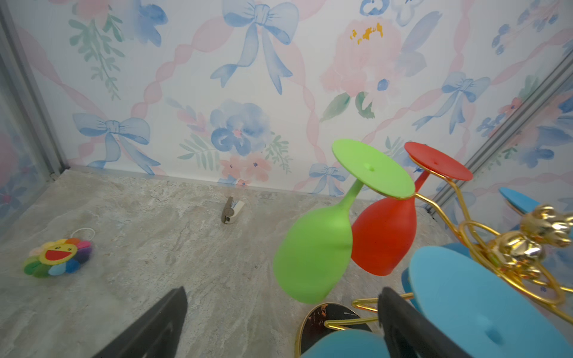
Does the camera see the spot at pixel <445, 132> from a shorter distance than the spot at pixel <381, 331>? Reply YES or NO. NO.
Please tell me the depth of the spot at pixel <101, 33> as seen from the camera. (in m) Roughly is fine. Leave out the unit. 0.35
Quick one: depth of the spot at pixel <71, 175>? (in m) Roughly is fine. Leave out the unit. 0.44
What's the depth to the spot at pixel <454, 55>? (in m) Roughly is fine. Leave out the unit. 0.49
